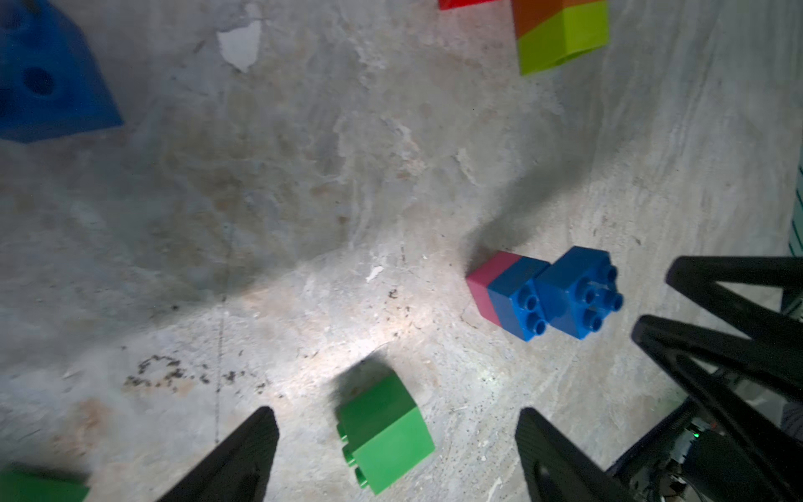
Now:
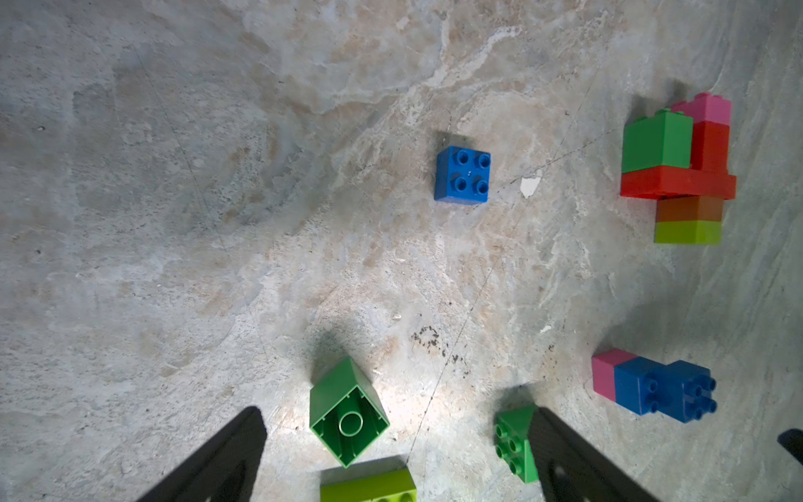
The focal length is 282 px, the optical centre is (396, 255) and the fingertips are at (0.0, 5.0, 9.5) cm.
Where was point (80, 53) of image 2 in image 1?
out of view
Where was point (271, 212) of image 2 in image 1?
out of view
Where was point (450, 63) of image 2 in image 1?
out of view
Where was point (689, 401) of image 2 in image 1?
[584, 308]
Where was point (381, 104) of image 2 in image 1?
out of view
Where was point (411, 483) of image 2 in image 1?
out of view
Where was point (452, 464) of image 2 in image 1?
[296, 490]
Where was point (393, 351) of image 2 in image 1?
[103, 418]
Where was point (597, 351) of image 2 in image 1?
[469, 268]
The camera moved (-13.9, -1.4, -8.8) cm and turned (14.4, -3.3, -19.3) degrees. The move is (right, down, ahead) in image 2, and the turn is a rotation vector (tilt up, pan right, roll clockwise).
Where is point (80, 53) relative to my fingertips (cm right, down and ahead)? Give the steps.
Match in image 1: out of view, so can't triangulate
Estimated depth ≈ 14.8 cm
Right of the camera ≈ -16.6 cm
Down from the camera ≈ -10.0 cm
Offset = (right, down, depth) − fingertips = (-16.6, -10.0, 14.8) − (0.0, 5.0, 9.5) = (-16.6, -15.0, 5.3) cm
Would closing now pinch that exact spot? no
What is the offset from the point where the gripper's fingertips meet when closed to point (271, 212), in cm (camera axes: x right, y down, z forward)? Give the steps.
Match in image 1: out of view, so can't triangulate
Estimated depth ≈ 17.6 cm
Right of the camera ≈ -7.8 cm
Down from the camera ≈ -2.5 cm
Offset = (right, down, depth) − fingertips = (-7.8, -2.5, 17.6) − (0.0, 5.0, 9.5) = (-7.8, -7.5, 8.1) cm
Would closing now pinch that exact spot? no
